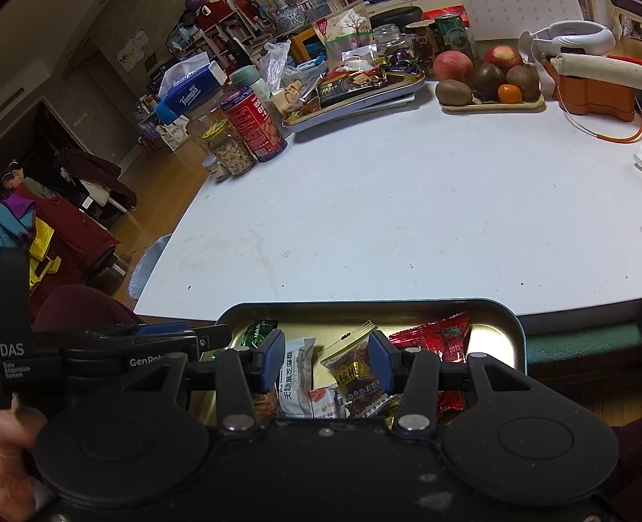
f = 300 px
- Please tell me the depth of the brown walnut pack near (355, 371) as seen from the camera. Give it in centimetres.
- roughly 20.9 centimetres
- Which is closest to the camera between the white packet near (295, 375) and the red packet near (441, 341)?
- the red packet
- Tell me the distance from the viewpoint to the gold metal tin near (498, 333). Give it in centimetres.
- roughly 20.5 centimetres
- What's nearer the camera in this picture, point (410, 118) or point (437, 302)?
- point (437, 302)
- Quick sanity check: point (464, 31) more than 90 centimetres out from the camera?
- no
